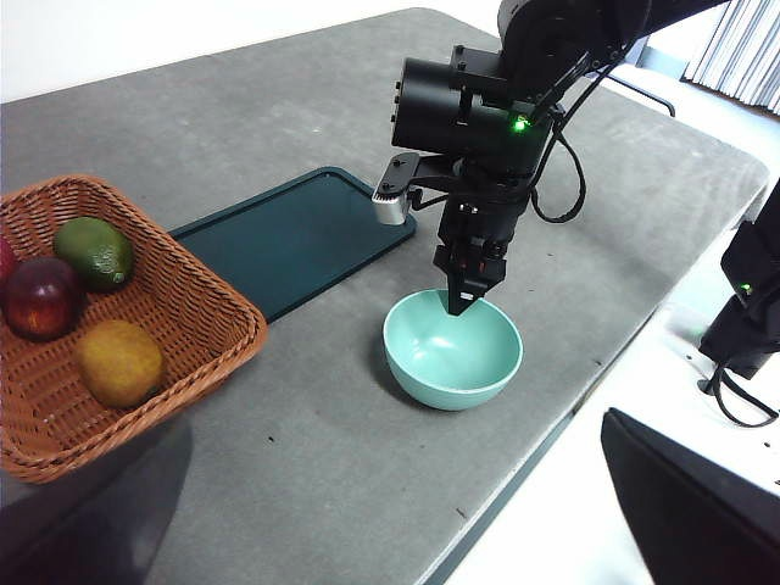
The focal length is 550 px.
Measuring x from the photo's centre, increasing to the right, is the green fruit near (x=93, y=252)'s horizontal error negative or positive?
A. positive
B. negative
B.
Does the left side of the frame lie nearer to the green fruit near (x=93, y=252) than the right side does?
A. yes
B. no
A.
